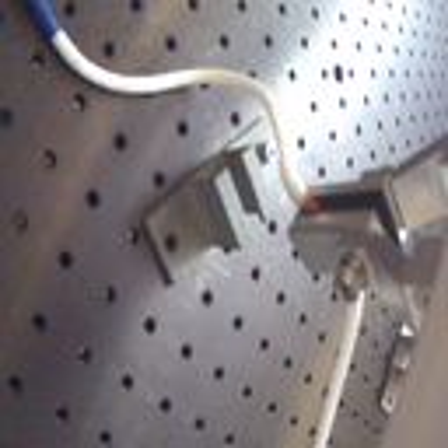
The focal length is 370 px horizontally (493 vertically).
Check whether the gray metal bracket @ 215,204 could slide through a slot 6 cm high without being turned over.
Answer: yes
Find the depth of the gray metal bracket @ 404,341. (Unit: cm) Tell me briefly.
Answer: The gray metal bracket @ 404,341 sits 32.1 cm from the camera.
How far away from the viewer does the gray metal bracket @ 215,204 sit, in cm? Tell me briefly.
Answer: The depth of the gray metal bracket @ 215,204 is 17.7 cm.
